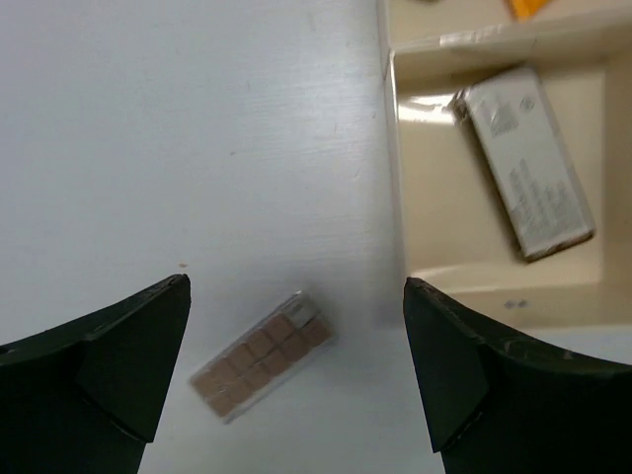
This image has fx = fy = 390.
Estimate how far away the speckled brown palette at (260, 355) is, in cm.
31.9
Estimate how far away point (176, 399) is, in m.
0.344
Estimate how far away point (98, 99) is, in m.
0.310
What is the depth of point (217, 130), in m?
0.300
